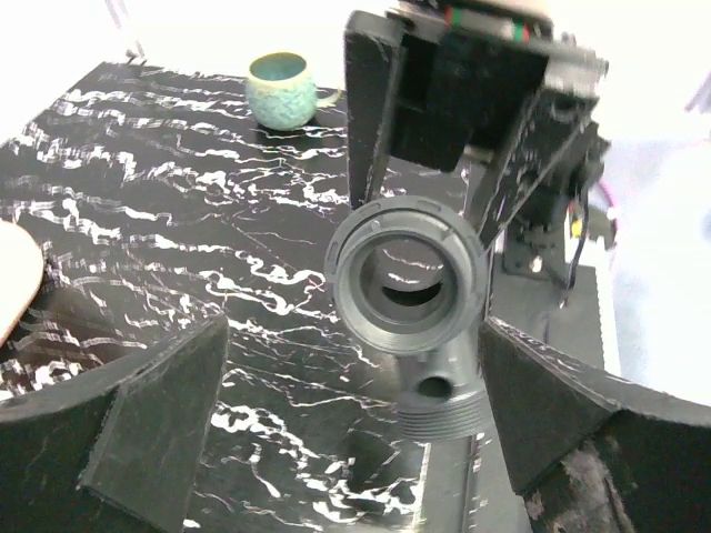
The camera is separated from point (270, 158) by 63.1cm.
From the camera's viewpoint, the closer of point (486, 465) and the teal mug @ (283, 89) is point (486, 465).
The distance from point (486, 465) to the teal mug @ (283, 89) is 52.7cm.
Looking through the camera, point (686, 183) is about 59.5cm away.
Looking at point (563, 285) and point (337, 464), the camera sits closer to point (337, 464).
